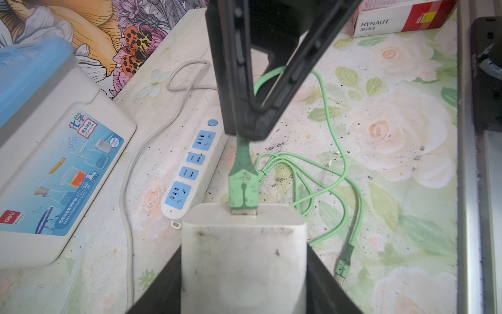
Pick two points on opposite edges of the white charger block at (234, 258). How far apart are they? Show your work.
Actual span ≈ 4.9 cm
Edges: (181, 258), (306, 258)
Span in the image = 306 − 181 = 125 px
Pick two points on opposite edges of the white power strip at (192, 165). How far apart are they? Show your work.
Actual span ≈ 5.5 cm
Edges: (182, 160), (212, 175)
Span in the image = √((212 − 182)² + (175 − 160)²) = 34 px
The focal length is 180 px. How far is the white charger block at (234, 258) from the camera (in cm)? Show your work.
Distance = focal length × actual span ÷ span in the image = 180 × 4.9 ÷ 125 = 7.1 cm
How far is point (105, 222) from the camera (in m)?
0.31
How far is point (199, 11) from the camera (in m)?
0.62
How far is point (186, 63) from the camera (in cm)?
47.8
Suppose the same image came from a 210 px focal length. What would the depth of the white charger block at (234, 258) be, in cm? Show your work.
Distance = focal length × actual span ÷ span in the image = 210 × 4.9 ÷ 125 = 8.2 cm
